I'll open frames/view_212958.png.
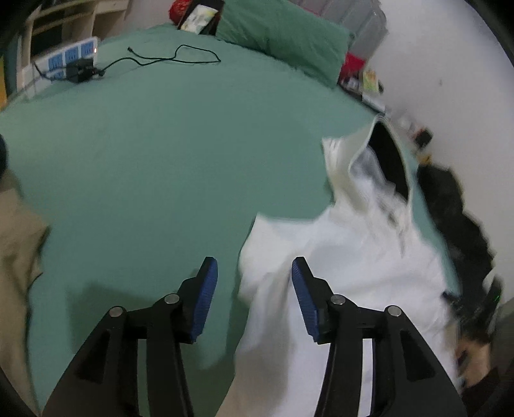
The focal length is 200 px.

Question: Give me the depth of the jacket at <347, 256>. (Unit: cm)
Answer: I'd estimate 18.7 cm.

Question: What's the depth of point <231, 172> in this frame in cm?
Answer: Roughly 20.1 cm.

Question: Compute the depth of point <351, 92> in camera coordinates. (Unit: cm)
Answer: That's 87.0 cm.

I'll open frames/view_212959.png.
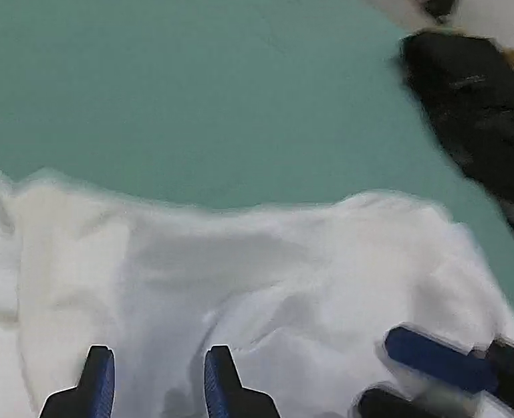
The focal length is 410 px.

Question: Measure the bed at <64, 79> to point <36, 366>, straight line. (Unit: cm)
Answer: Looks like 21.0 cm.

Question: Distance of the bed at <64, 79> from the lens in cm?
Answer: It's about 26.1 cm away.

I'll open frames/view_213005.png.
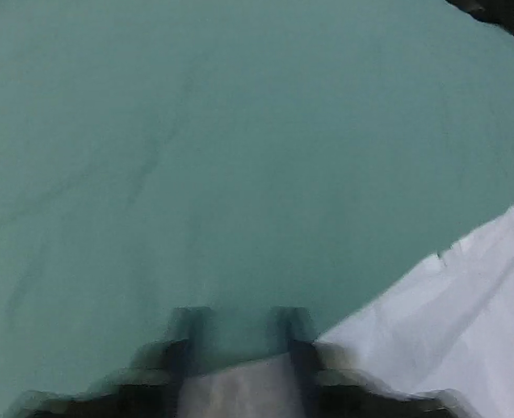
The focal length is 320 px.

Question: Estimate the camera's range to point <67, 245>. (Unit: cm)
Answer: Looks like 14.5 cm.

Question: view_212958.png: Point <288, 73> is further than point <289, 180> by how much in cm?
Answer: Around 36.6 cm, I think.

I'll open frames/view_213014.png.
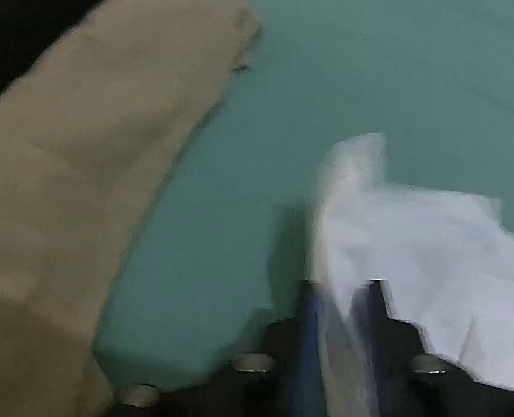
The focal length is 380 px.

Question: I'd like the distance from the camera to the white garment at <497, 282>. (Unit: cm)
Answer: 16.1 cm, roughly.

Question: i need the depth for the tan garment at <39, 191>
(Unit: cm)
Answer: Somewhere near 10.4 cm.

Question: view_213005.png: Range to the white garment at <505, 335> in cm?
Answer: 11.9 cm or so.

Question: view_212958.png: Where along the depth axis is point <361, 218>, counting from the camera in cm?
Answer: It's 22.8 cm away.

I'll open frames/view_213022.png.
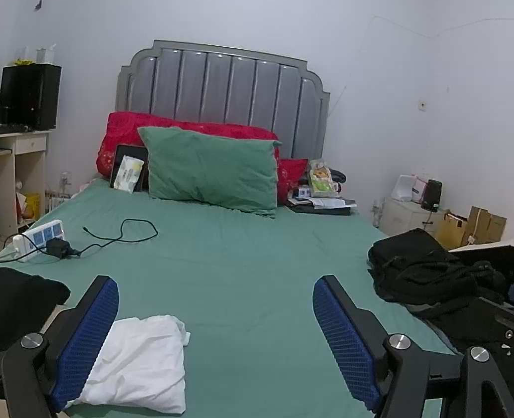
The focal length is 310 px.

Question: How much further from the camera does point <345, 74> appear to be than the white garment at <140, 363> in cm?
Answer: That's about 171.2 cm.

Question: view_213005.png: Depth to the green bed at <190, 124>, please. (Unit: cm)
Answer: I'd say 18.4 cm.

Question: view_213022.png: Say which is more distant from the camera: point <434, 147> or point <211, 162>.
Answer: Point <434, 147> lies farther out.

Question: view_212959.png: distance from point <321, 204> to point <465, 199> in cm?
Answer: Best guess: 24.2 cm.

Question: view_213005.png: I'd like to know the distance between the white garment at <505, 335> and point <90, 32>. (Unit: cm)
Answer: I get 40.3 cm.

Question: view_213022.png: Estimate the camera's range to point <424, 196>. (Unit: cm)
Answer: About 230.0 cm.

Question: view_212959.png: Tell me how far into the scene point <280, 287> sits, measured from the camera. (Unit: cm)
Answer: Estimated at 20.4 cm.

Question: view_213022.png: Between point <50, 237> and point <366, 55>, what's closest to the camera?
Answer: Point <50, 237>, by the look of it.

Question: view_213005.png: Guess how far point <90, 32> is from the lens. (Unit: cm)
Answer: Looks like 25.9 cm.

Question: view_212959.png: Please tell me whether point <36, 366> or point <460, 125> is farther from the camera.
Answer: That would be point <460, 125>.

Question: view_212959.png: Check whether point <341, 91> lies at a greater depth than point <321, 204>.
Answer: yes

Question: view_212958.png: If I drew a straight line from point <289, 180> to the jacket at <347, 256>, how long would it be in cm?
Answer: Estimated: 10.9 cm.

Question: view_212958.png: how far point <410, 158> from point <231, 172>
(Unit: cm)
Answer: approx 93.1 cm

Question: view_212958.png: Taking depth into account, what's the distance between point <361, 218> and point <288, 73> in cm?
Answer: About 63.0 cm.

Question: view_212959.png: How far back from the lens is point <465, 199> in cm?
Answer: About 42.8 cm.

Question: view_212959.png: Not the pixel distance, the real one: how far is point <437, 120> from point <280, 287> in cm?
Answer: My estimate is 42.1 cm.

